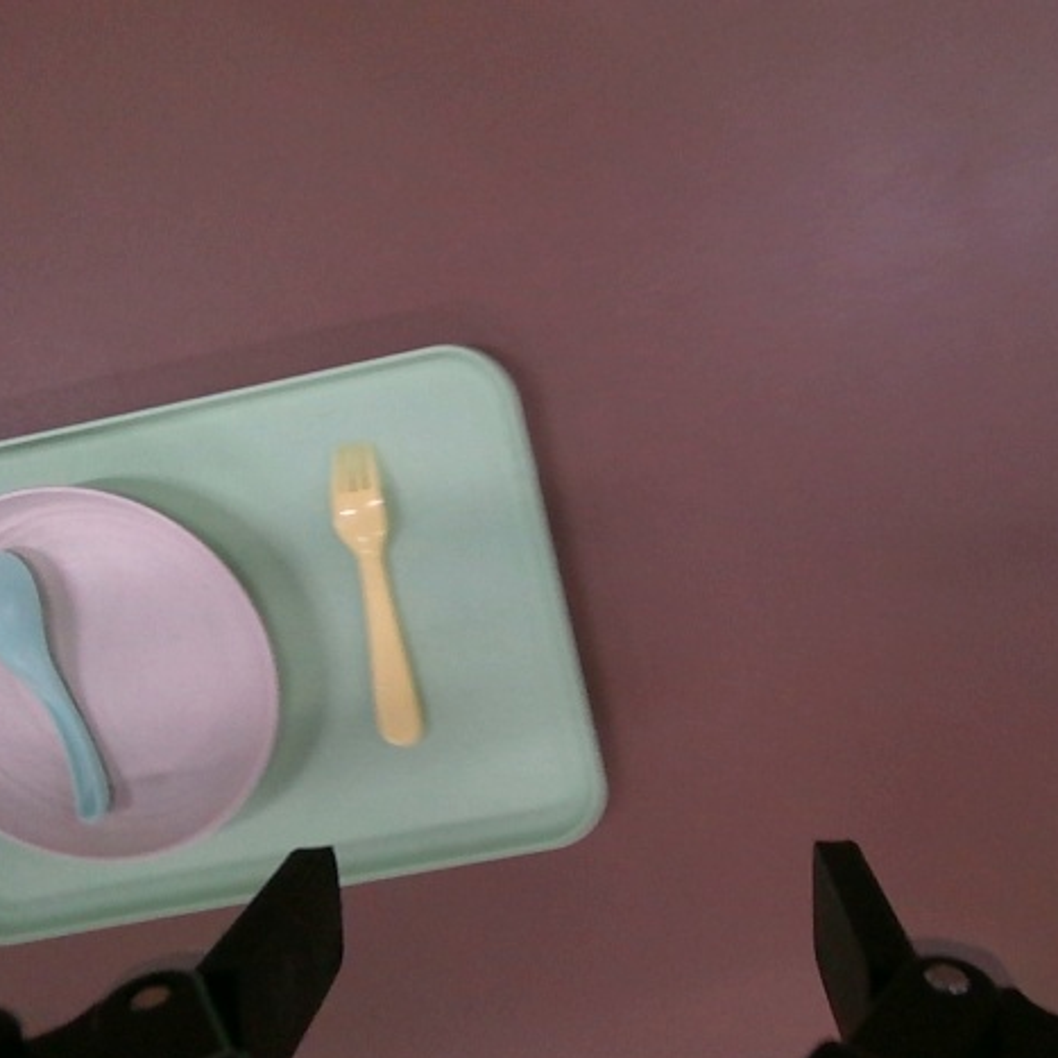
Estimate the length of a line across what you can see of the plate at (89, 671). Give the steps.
True span: about 19.4 cm
Opposite edges: (92, 490), (92, 859)
Span in pixels = 859 - 490 = 369 px
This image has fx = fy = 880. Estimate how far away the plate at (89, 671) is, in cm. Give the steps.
Depth = focal length * true span / span in pixels = 880 * 19.4 / 369 = 46.3 cm
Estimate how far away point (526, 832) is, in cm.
46.7
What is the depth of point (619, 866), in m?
0.475
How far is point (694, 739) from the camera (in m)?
0.459
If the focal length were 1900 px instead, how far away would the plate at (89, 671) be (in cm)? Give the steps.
Depth = focal length * true span / span in pixels = 1900 * 19.4 / 369 = 99.9 cm
